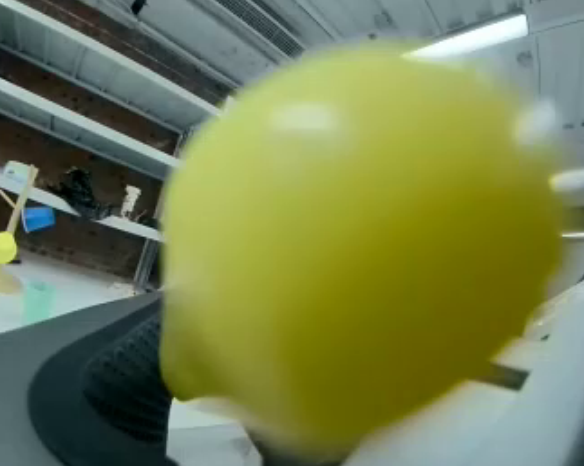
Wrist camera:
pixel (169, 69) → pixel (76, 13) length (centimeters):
92.0
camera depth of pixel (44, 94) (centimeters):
114.4
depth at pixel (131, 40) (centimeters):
154.2
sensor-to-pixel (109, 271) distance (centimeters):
174.8
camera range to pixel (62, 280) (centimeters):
113.6
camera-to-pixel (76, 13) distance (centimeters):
115.4
